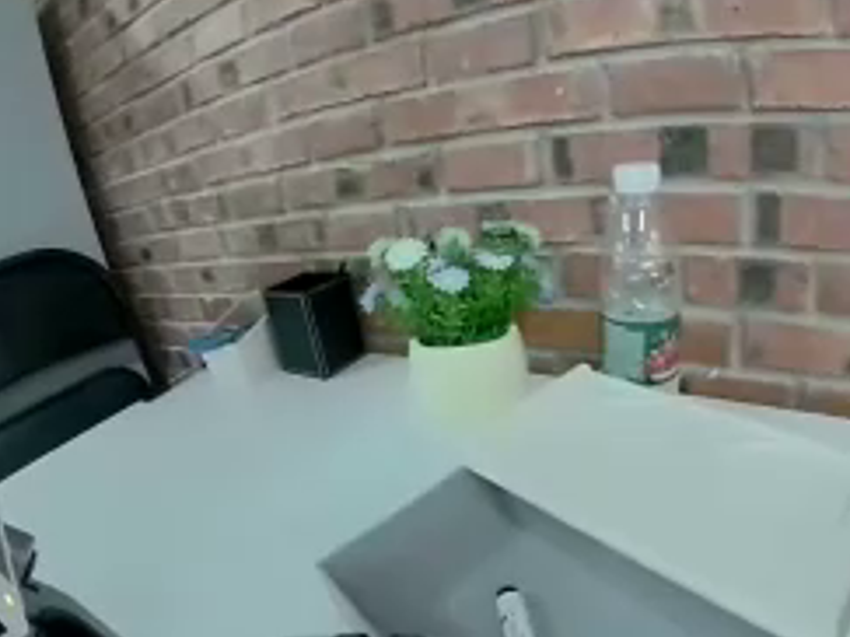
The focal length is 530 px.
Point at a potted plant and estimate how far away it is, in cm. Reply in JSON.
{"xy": [466, 313], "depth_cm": 49.0}
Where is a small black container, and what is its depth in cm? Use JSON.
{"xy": [309, 313], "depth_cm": 62.9}
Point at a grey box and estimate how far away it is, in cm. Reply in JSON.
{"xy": [428, 572], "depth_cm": 33.5}
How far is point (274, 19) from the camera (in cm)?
56.5
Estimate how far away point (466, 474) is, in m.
0.344
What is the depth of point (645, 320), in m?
0.366
